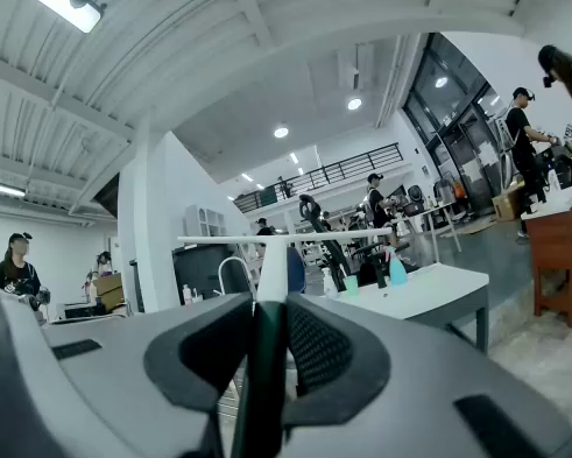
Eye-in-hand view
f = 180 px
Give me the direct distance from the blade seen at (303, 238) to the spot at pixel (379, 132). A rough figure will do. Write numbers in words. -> seven hundred sixty-eight centimetres
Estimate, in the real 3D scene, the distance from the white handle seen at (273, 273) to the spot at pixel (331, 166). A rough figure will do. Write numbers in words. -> six hundred seventy-five centimetres
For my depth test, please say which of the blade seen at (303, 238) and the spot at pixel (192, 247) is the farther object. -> the spot at pixel (192, 247)
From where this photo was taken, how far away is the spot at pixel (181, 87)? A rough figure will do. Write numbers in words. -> one hundred twenty-two centimetres
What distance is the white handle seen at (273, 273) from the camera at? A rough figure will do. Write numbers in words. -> twelve centimetres
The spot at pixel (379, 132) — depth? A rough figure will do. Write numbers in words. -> five hundred eighty-four centimetres
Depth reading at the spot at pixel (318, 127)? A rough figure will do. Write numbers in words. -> five hundred eighty centimetres
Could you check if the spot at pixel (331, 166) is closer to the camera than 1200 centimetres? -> yes
